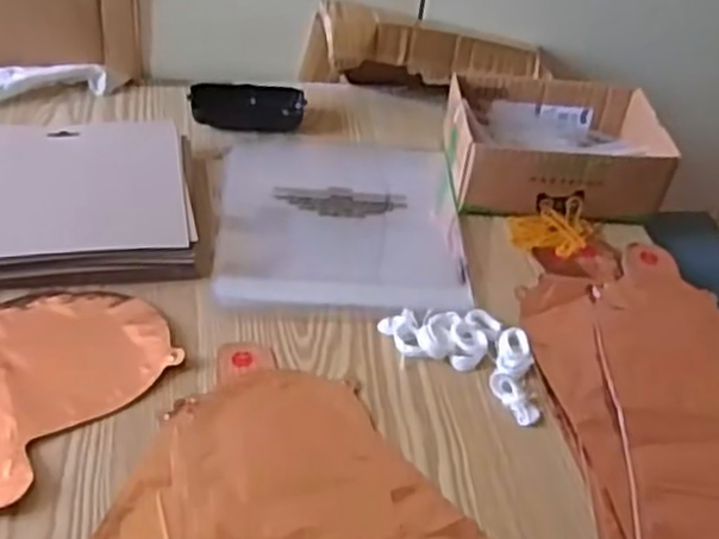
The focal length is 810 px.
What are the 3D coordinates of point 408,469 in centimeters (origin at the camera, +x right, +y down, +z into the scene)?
(3.2, 13.0, 52.9)

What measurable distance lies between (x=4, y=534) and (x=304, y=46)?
1.895ft

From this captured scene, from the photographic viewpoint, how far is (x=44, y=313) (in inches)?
23.15

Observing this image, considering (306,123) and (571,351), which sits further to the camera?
(306,123)

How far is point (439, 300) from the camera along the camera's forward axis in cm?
64.2

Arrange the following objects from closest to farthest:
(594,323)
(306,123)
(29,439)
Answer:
(29,439) < (594,323) < (306,123)

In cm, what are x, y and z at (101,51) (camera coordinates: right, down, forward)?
(-26.3, -22.2, 82.6)

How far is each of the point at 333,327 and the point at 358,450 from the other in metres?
0.113

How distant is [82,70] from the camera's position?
808 mm

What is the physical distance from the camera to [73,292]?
61.1 centimetres

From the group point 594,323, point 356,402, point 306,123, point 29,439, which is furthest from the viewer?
point 306,123

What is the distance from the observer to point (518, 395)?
57.6 cm

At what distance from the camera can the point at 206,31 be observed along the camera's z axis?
0.832m

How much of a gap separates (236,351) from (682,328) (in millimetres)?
342

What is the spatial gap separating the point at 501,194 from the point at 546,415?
222 mm

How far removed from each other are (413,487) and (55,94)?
1.779 ft

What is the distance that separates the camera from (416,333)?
23.59 inches

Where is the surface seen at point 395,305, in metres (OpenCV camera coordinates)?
(0.028, 0.028, 0.633)

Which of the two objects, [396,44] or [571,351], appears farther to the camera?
[396,44]

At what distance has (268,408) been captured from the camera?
0.550 metres

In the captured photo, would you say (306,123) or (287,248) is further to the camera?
(306,123)

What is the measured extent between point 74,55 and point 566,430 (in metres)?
0.604

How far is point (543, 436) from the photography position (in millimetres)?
563
